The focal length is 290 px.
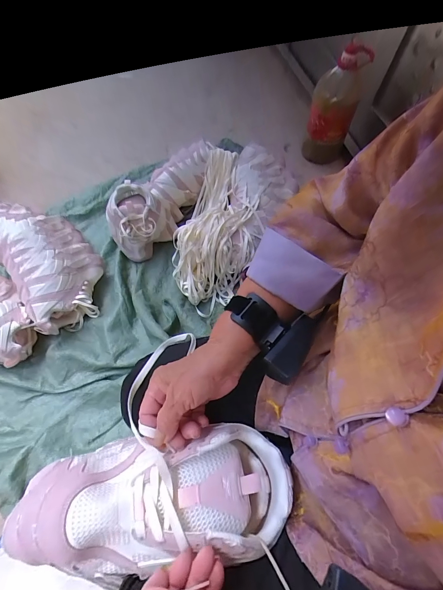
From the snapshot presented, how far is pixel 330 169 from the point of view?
1306 millimetres

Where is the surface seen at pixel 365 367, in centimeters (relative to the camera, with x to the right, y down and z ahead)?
(10.2, 5.2, 20.7)

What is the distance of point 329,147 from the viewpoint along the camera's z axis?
1.21 m

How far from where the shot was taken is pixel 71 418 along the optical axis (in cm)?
70.7

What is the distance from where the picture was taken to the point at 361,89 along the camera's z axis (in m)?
1.03

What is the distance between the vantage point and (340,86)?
3.372 feet

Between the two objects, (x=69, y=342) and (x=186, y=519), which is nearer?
(x=186, y=519)

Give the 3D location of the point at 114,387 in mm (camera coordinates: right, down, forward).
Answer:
(-257, 224, 702)

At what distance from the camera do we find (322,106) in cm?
103.9

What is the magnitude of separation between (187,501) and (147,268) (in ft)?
2.35

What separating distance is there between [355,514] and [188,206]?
3.285 ft

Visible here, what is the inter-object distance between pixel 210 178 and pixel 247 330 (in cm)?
84.0

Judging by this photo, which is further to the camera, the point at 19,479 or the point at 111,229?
the point at 111,229

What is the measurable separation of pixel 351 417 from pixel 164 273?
0.79 metres

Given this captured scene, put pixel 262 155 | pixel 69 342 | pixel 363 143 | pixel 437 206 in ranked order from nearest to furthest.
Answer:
pixel 437 206 < pixel 69 342 < pixel 262 155 < pixel 363 143

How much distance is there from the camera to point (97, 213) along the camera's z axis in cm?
107.8

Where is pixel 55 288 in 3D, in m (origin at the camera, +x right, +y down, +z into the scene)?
(-0.427, -0.017, 0.750)

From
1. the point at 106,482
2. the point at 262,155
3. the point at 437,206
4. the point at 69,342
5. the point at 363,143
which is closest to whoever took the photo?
the point at 437,206

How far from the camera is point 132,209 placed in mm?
814

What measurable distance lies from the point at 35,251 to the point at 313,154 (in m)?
1.09

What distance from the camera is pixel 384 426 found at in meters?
0.17

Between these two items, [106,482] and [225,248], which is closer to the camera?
[106,482]

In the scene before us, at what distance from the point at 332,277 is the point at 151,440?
9.40 inches
